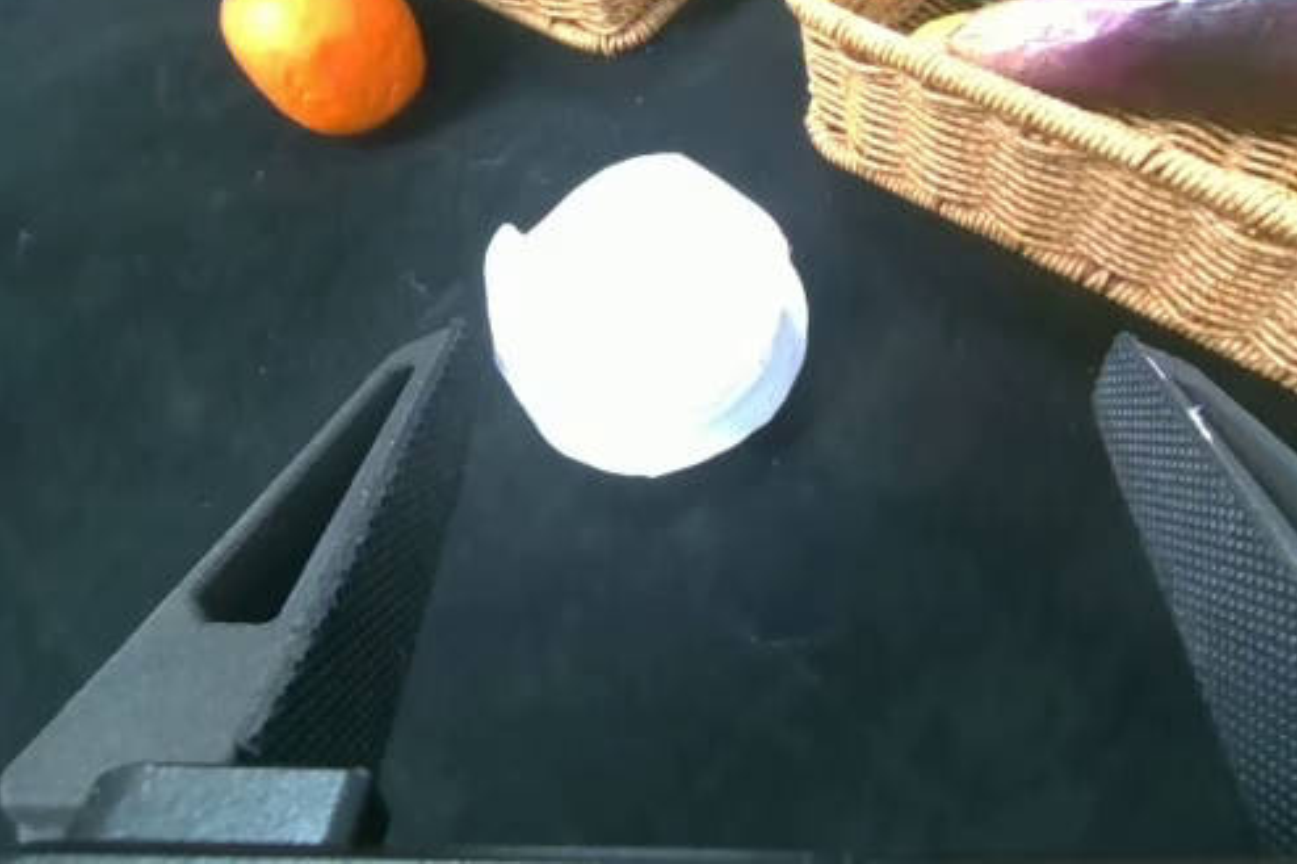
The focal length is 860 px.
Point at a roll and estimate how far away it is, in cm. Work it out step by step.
Position in the image: (647, 313)
Edge pixels: (515, 394), (785, 242)
Size in the image = √((785 - 515)² + (394 - 242)²) = 310 px
True size ≈ 9.9 cm
Distance = focal length · true size / size in the image = 860 · 9.9 / 310 = 27.5 cm
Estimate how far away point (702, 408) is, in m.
0.257
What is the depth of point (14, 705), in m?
0.292
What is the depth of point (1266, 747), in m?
0.080
